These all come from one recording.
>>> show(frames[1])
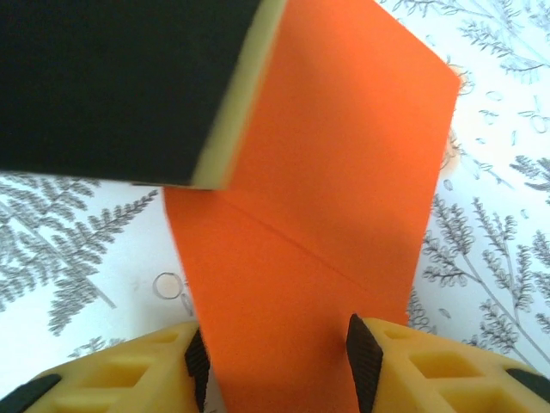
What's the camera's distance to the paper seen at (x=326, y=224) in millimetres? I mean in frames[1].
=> Depth: 112 mm.
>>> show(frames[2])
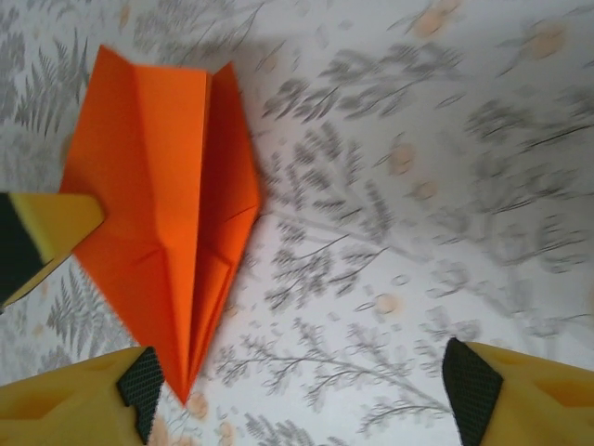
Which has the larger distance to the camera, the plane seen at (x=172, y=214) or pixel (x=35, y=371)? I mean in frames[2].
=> Pixel (x=35, y=371) is farther.
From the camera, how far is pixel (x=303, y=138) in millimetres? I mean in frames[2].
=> I'd estimate 196 mm.
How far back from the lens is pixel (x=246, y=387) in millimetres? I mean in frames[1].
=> 92 mm or so.
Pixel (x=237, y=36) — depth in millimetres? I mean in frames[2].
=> Looks like 225 mm.
